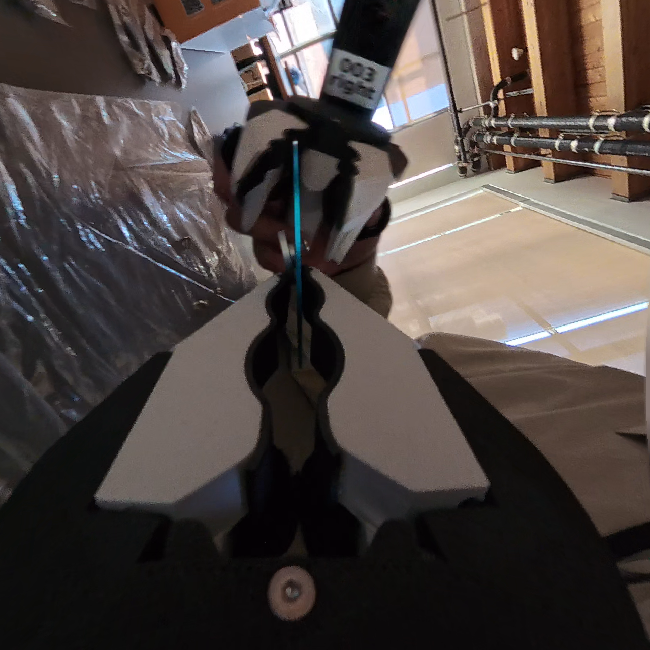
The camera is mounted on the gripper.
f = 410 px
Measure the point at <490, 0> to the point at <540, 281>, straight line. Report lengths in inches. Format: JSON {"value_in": 147.6}
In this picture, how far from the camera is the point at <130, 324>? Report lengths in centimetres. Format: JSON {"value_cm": 17.1}
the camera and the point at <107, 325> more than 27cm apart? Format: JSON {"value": false}
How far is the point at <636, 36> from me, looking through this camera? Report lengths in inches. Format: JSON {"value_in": 121.9}
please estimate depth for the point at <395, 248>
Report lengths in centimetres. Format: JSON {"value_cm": 495.2}
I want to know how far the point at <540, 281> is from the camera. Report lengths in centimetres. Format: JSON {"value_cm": 319.7}
